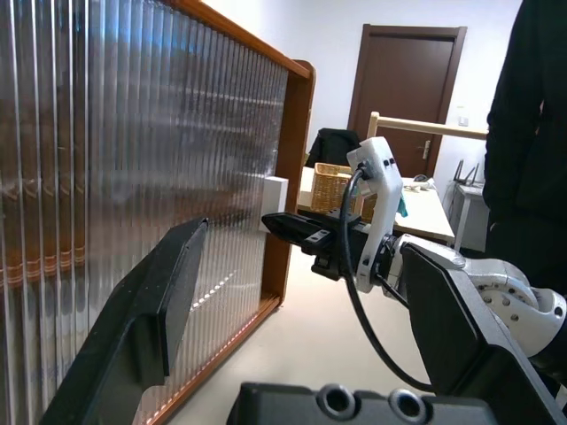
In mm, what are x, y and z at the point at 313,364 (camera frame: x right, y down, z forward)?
(33, 170, 391)

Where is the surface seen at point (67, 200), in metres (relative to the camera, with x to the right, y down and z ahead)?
(-0.107, -0.006, 0.172)

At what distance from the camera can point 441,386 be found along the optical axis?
8.1 centimetres

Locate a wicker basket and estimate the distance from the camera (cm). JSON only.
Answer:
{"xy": [332, 185], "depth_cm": 107.5}

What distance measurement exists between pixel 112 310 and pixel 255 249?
0.326 meters

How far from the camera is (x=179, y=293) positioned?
0.077 meters

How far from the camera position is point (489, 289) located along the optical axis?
0.857 ft

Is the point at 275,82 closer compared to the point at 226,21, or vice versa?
the point at 226,21

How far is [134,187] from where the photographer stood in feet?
0.687

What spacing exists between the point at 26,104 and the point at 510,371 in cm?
18.7

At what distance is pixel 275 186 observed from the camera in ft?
1.222

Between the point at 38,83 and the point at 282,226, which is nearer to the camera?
the point at 38,83

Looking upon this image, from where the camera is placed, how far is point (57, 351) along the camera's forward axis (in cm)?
18.7

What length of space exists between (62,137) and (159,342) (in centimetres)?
13.6

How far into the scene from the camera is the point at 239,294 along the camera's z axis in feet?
1.250

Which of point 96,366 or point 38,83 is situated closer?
point 96,366

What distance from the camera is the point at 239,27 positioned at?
0.847ft

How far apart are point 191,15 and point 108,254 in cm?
15.7
